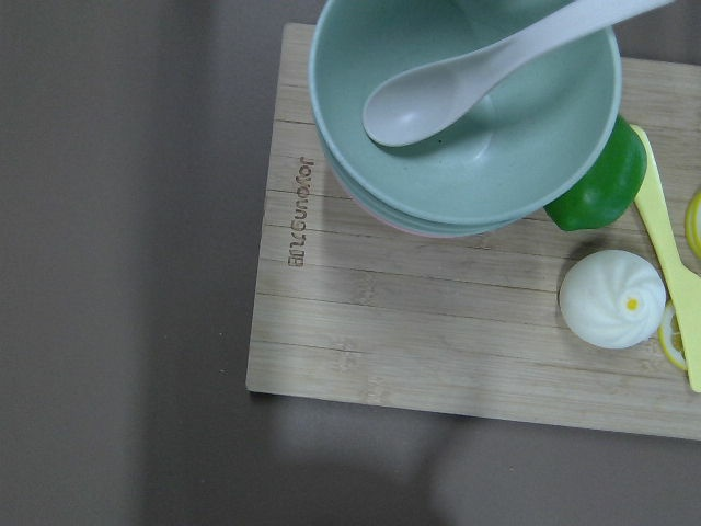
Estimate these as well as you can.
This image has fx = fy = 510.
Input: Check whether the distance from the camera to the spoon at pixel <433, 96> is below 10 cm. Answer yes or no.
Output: no
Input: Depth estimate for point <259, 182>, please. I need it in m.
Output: around 0.34 m
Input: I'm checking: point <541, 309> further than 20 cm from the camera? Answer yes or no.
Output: yes
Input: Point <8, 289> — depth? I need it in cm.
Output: around 34 cm
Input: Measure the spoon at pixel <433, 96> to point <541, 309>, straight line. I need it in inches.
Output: around 6 in
